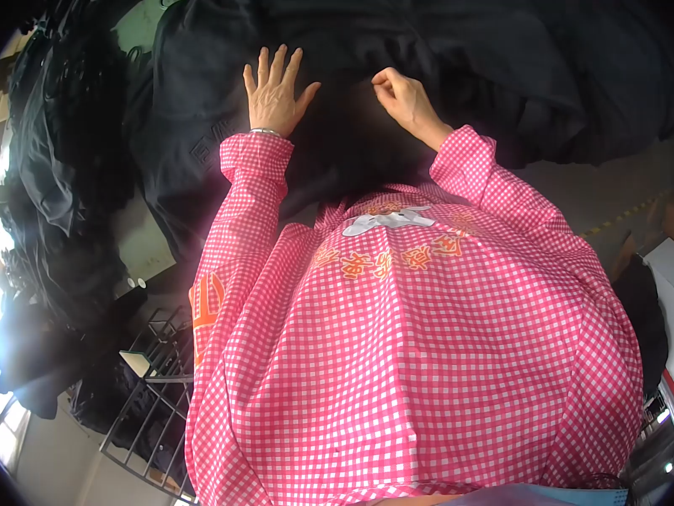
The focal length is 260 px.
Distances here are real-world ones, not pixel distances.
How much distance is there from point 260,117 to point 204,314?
285 mm

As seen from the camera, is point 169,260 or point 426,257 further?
point 169,260

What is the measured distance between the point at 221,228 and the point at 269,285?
13.5 centimetres

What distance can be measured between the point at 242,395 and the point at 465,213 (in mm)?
278

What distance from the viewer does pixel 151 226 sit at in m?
0.61

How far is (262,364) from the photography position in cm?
17.6

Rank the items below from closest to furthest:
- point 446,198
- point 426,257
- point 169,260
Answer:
1. point 426,257
2. point 446,198
3. point 169,260

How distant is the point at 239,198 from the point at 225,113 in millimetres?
168

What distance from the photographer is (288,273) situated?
26.8 cm

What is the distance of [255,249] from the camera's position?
0.31 metres

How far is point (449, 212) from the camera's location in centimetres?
27.5

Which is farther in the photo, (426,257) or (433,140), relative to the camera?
(433,140)

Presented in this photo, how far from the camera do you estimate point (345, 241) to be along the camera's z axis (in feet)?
0.79

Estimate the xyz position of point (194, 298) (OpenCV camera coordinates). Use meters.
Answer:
(-0.161, 0.050, 0.256)

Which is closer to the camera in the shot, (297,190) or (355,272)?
(355,272)

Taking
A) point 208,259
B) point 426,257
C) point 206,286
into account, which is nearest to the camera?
point 426,257

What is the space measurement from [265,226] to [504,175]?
0.32 metres

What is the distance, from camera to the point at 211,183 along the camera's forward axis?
1.448 feet

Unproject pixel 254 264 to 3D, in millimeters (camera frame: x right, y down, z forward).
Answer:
(-92, 12, 280)

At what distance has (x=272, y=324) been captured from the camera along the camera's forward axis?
208 mm

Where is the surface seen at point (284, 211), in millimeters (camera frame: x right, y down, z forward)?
(-109, -86, 521)

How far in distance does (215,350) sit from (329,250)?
0.14m

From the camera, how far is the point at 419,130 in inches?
12.71
